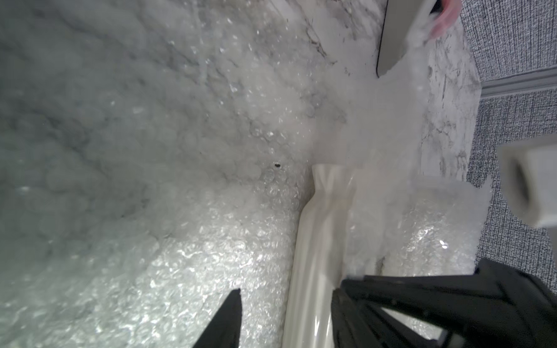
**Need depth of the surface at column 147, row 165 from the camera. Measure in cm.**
11.4 cm

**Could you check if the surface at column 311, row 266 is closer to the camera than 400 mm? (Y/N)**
Y

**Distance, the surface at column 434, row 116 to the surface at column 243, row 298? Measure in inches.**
16.3 in

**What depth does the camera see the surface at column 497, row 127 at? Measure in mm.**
591 mm

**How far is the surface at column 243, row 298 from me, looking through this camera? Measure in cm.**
15.6 cm

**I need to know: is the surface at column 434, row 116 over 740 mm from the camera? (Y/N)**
N

